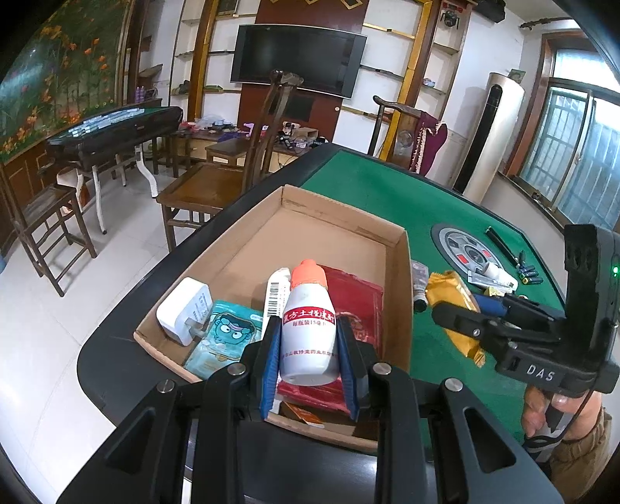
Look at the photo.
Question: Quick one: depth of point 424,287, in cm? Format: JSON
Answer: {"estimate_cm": 27.7}

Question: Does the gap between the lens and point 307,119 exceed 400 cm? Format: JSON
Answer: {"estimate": false}

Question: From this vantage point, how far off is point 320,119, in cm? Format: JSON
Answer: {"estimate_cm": 208.8}

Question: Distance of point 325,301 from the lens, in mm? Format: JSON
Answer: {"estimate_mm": 118}

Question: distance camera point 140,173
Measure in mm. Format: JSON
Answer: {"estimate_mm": 1939}

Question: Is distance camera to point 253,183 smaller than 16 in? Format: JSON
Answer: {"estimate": false}

